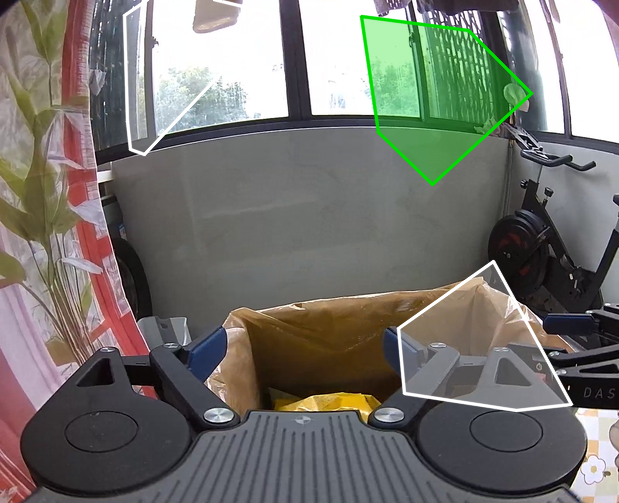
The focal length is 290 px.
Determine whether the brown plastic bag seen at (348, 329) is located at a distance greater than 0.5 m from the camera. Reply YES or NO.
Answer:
NO.
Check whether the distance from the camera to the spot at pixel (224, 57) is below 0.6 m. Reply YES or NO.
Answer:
NO.
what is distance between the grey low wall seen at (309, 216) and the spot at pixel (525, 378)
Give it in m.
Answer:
1.299 m.
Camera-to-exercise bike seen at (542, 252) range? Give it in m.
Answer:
1.124 m.
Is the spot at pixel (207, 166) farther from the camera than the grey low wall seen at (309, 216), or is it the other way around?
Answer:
The grey low wall seen at (309, 216).
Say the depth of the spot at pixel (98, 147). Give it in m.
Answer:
1.140 m.
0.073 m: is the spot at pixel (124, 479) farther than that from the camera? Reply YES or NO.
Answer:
NO.
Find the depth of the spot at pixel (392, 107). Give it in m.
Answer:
1.381 m.
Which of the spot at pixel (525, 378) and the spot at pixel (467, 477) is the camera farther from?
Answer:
The spot at pixel (525, 378).
